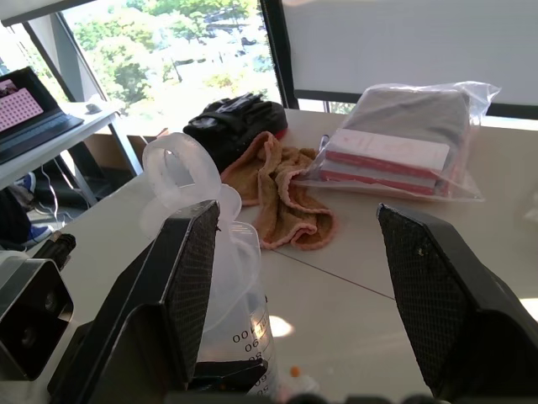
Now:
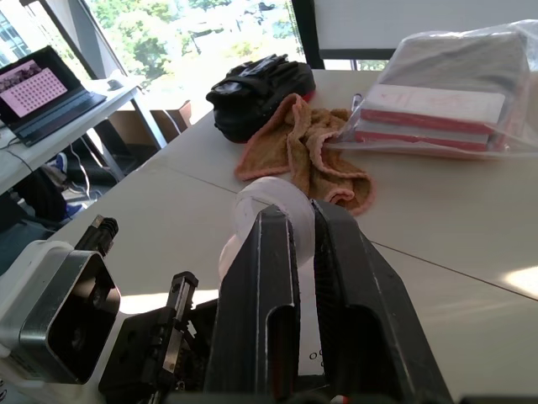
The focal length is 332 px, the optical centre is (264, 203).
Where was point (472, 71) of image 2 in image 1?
[423, 123]
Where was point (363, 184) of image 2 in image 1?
[326, 220]
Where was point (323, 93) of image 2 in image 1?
[294, 131]
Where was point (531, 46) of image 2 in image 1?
[473, 104]
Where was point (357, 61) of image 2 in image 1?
[329, 103]
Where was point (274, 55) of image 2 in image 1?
[250, 94]
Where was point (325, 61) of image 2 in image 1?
[299, 100]
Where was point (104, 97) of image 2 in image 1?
[81, 120]
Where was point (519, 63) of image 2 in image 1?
[462, 118]
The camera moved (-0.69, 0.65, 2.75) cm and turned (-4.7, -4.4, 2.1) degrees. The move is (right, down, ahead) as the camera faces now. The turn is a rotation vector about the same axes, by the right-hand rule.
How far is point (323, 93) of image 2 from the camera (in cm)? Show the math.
Match in image 1: (294, 131)
Lens distortion: small
With the camera's turn undone = (294, 131) rotated by (4.7, 4.4, -2.1) degrees = (318, 99)
Parallax in y = 99 - 93 = 6 px, too small to triangulate
Estimated depth ≈ 68.5 cm
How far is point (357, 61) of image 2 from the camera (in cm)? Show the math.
Match in image 1: (329, 103)
Lens distortion: small
With the camera's turn undone = (329, 103) rotated by (4.7, 4.4, -2.1) degrees = (354, 67)
Parallax in y = 67 - 61 = 6 px, too small to triangulate
Estimated depth ≈ 100.8 cm
